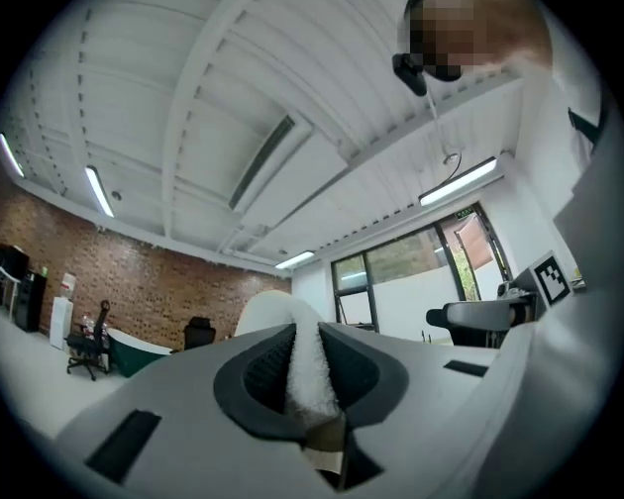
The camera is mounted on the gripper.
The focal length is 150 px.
Comparing pixel column 224, row 279 and pixel column 329, row 165, the more distant object is pixel column 224, row 279.
The range from the camera to pixel column 247, row 131 is 1.21 m.
The direct distance between pixel column 315, row 155 and pixel column 366, row 159 works out to 0.64 m.
Pixel column 427, row 168 and pixel column 315, row 155 differ in depth, and the closer of them is pixel column 315, row 155.
In the real scene, pixel column 288, row 121 and pixel column 224, row 279 are separated by 3.57 m, point to point.
Going straight from pixel column 247, row 131 to pixel column 329, row 165 covers 0.92 m.
